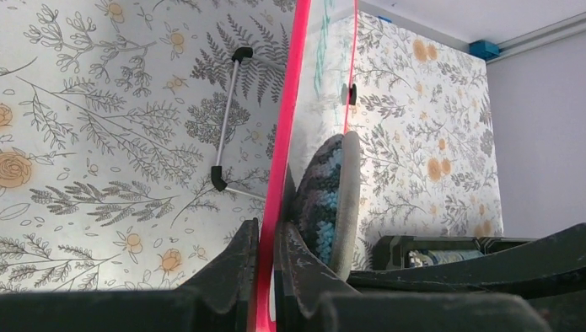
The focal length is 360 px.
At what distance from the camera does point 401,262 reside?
17.44 inches

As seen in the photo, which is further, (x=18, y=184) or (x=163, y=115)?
(x=163, y=115)

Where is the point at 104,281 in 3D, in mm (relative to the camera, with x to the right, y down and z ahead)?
(-152, 93, 280)

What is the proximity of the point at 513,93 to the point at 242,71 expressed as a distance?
26.60 inches

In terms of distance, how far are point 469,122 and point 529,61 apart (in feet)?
0.711

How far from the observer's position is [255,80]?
40.2cm

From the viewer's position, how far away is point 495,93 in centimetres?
83.5

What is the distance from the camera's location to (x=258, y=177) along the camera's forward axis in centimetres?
38.8

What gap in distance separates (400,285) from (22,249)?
0.260 metres

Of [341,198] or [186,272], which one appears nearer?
[341,198]

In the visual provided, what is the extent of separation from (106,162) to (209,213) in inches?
4.07

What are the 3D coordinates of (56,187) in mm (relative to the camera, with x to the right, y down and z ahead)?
(-182, 16, 268)

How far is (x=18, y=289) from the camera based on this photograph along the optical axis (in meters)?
0.244

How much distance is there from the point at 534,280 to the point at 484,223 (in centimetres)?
64.0

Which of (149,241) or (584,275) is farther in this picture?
(149,241)

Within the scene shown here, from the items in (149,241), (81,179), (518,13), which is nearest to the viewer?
(81,179)

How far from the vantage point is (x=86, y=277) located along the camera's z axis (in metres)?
0.272

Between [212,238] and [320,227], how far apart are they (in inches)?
9.07

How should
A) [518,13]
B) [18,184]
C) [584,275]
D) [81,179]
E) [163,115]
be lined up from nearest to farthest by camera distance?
[584,275], [18,184], [81,179], [163,115], [518,13]

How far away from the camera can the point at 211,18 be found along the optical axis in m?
0.377

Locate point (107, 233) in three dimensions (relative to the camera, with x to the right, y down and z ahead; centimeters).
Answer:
(-15.2, 5.5, 28.6)

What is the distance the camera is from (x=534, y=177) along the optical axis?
0.781 metres

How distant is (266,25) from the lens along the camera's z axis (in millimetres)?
423
